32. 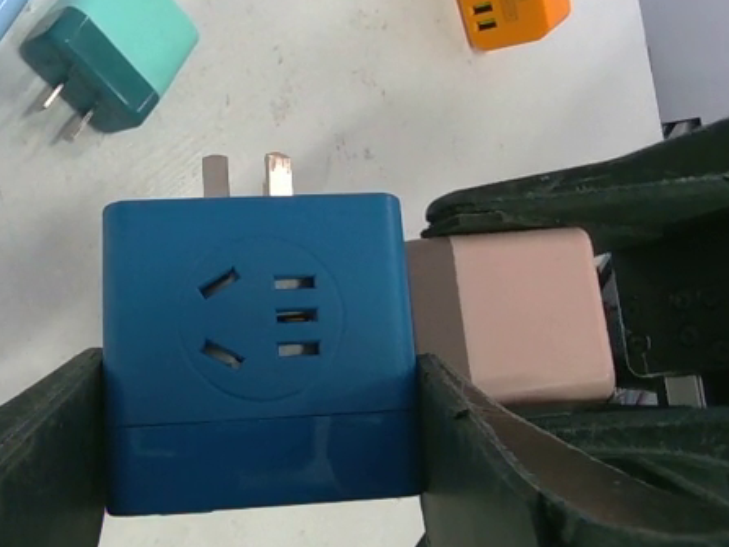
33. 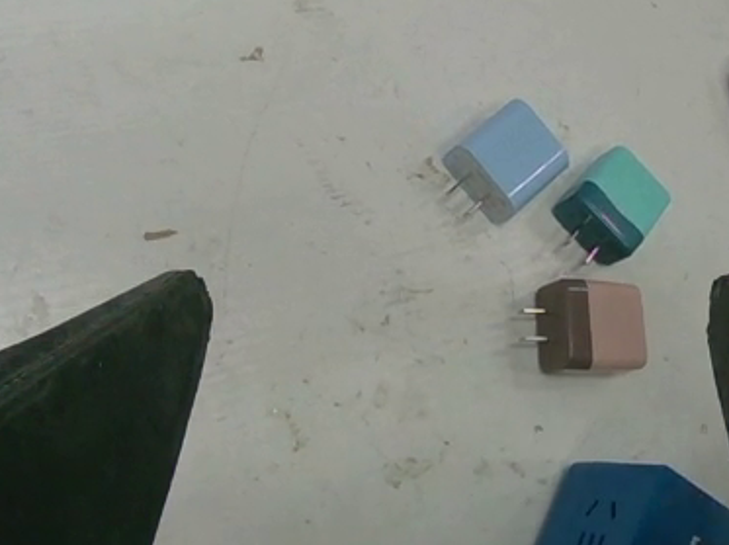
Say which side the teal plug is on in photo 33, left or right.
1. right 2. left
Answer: 1
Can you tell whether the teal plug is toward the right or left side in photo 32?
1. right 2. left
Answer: 2
